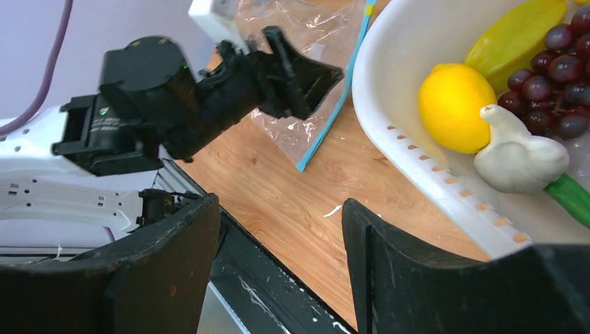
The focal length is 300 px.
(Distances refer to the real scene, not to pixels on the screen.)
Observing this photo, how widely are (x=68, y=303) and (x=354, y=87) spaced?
9.37 inches

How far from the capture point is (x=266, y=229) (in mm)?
502

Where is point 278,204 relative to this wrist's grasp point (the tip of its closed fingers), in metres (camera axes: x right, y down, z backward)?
(-0.016, 0.048, -0.346)

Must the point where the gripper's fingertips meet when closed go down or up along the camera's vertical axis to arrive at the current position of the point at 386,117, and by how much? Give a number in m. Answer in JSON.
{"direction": "up", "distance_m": 0.055}

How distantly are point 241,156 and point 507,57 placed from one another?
45.3 centimetres

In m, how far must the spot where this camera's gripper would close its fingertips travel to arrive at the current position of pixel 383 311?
0.079

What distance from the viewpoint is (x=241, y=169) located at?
0.590 meters

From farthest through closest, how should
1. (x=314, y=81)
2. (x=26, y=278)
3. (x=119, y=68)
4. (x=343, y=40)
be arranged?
(x=343, y=40)
(x=314, y=81)
(x=119, y=68)
(x=26, y=278)

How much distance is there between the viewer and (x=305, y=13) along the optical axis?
559mm

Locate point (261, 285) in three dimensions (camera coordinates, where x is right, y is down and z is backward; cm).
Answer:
(-4.8, 19.4, -47.9)

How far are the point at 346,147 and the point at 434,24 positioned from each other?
19.3cm

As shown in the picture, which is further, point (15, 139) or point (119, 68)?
point (15, 139)

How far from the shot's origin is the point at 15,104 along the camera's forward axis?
0.614m

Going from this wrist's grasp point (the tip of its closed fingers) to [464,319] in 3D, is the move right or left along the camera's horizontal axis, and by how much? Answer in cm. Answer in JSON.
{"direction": "right", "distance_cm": 3.4}

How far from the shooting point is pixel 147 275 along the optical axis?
7.7 centimetres

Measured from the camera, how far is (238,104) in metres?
0.303

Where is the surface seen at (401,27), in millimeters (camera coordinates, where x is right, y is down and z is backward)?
(96, -121, -260)

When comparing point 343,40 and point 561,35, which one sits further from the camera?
point 343,40

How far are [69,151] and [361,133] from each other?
33.6 cm

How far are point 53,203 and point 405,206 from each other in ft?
1.566

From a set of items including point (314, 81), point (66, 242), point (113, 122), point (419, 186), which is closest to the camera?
point (419, 186)

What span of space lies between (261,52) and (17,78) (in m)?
0.619

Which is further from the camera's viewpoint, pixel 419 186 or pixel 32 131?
pixel 32 131

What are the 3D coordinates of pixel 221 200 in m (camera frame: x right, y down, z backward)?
(-0.144, 0.071, -0.612)

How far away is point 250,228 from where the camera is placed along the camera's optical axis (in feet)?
1.740

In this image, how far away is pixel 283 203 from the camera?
0.487 m

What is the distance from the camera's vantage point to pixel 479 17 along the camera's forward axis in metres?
0.280
